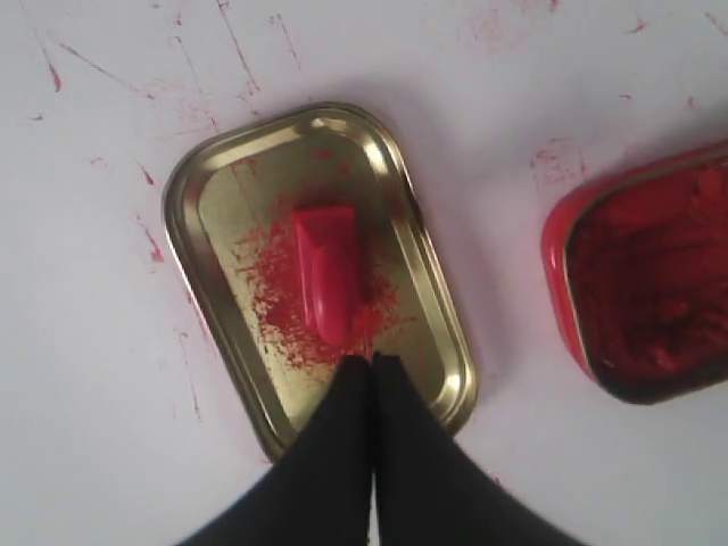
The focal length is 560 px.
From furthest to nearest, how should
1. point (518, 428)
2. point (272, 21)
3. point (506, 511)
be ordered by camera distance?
point (518, 428)
point (272, 21)
point (506, 511)

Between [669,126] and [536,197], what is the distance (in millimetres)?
56

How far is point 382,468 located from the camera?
0.081 meters

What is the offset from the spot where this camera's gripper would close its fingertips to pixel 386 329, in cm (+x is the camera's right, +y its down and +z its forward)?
(0.8, 0.0, 9.5)

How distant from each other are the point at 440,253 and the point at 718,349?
0.113m

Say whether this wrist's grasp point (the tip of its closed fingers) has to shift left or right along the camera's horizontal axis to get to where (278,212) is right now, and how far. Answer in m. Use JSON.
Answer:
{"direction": "left", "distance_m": 0.032}

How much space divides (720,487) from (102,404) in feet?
0.846

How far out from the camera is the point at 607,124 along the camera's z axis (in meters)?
0.209

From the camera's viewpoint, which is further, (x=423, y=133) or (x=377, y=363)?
(x=423, y=133)

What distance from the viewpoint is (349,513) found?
6.5cm

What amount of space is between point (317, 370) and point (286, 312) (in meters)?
0.026

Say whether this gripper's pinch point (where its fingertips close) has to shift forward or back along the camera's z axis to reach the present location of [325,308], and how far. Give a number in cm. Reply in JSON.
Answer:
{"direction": "forward", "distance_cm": 3.7}

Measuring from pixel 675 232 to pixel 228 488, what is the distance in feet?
0.655

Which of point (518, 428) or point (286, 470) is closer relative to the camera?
point (286, 470)

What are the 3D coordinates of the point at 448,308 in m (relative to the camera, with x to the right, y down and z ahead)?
(0.033, 0.023, 0.213)

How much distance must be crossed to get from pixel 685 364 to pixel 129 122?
0.724 ft

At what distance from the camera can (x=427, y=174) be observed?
20.5 centimetres

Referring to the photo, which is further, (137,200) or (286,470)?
(137,200)

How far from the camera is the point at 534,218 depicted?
0.696 feet

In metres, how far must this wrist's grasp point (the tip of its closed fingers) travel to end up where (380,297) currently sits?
0.093

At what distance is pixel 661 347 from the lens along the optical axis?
0.213 m

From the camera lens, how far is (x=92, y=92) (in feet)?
0.623

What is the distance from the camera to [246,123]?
196mm

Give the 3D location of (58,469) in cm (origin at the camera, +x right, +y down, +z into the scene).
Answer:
(-11.5, 8.4, 21.4)

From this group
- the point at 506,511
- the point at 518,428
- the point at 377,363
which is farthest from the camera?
the point at 518,428

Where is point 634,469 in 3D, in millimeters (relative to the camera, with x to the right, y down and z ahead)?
(114, 93, 237)

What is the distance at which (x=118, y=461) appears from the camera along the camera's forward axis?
216 millimetres
